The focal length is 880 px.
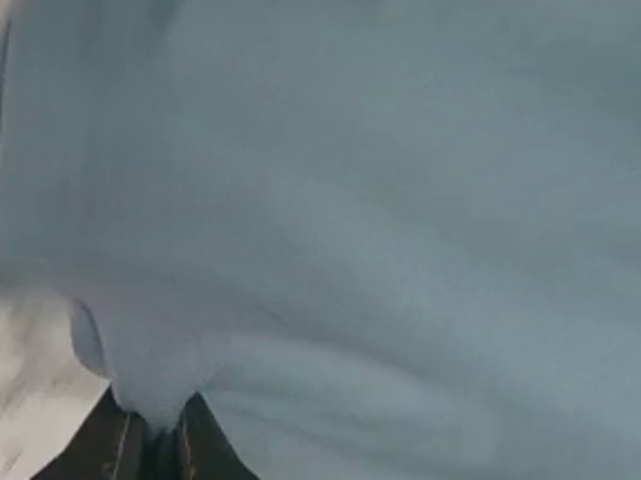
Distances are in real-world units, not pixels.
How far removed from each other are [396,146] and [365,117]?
11 mm

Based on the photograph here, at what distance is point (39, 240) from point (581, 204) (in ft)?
0.46

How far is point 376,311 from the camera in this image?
220 millimetres

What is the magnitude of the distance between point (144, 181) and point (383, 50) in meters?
0.07

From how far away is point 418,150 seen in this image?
224mm

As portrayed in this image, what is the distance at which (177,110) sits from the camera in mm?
211

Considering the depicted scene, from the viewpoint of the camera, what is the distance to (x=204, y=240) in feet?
0.69

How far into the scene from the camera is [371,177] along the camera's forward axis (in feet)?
0.72

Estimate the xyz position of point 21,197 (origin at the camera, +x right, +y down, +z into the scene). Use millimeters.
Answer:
(-77, -11, 218)

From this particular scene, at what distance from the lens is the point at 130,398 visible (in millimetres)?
138

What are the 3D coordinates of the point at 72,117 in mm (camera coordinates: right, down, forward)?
(-61, -31, 213)

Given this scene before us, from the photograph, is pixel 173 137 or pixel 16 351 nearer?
pixel 173 137

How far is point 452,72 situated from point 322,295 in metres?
0.06

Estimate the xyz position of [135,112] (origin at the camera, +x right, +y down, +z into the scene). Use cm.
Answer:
(-4.5, -3.1, 21.1)

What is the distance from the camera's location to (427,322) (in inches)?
8.87

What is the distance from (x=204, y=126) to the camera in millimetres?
211

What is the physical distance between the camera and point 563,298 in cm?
24.0

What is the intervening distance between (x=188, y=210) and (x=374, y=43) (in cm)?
5.9

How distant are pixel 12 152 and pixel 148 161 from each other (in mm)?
37

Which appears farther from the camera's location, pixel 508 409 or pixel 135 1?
pixel 508 409

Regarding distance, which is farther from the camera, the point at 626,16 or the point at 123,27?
the point at 626,16
